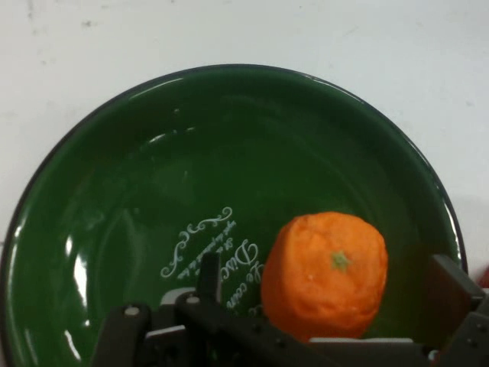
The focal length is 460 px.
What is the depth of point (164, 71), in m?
0.307
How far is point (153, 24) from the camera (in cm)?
32.5
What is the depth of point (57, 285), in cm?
23.4
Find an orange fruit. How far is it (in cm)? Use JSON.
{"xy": [325, 271], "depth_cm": 19.6}
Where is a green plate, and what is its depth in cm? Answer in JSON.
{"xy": [199, 160], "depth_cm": 27.3}
